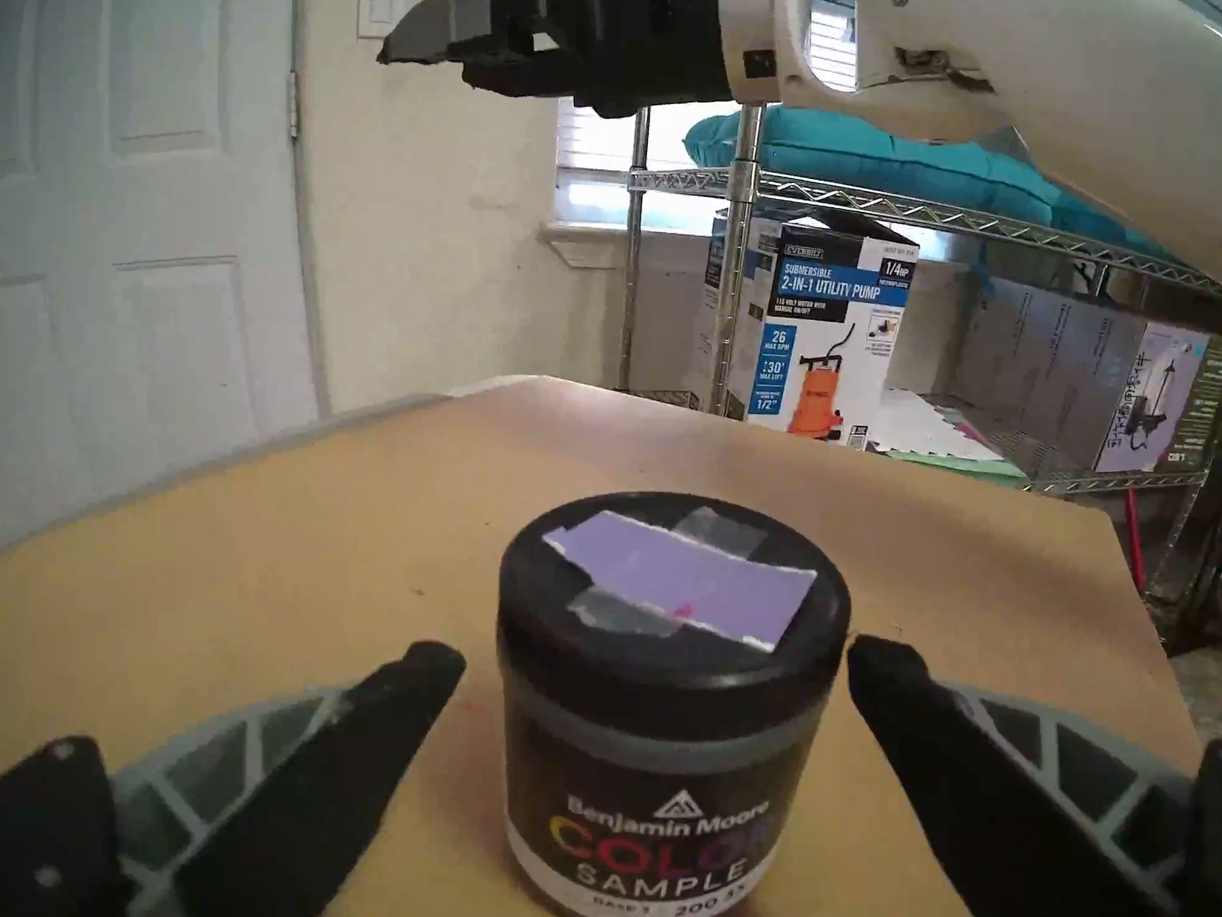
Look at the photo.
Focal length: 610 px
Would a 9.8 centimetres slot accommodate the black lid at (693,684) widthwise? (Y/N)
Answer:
Y
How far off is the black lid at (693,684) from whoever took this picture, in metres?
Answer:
about 0.094 metres
